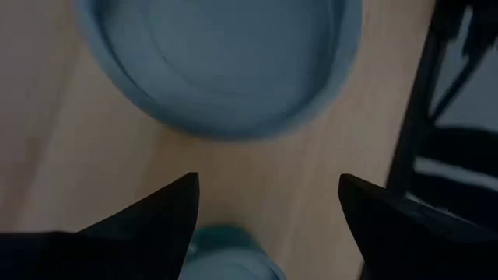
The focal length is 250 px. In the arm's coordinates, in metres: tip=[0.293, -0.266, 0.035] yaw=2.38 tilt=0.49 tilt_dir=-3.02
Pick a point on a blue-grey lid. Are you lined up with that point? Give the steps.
Blue-grey lid: pixel (230, 66)
Where the gripper would land: (246, 176)
Offset right in the image ~ -0.028 m
Offset up in the image ~ 0.038 m
Image right, in the arm's axes = (cos(yaw), sin(yaw)) = (cos(2.38), sin(2.38)) = (-0.724, 0.690)
Image up, in the arm's axes = (-sin(yaw), cos(yaw)) = (-0.690, -0.724)
Move = offset right * image right + offset up * image up = -0.028 * (-0.724, 0.690) + 0.038 * (-0.690, -0.724) = (-0.006, -0.047) m
Goal = tip + move = (0.293, -0.266) + (-0.006, -0.047) = (0.287, -0.313) m
Length of the move = sqrt((-0.006)**2 + (-0.047)**2) = 0.047 m
Lined up (within 0.02 m)? 0.047 >= 0.02, so no
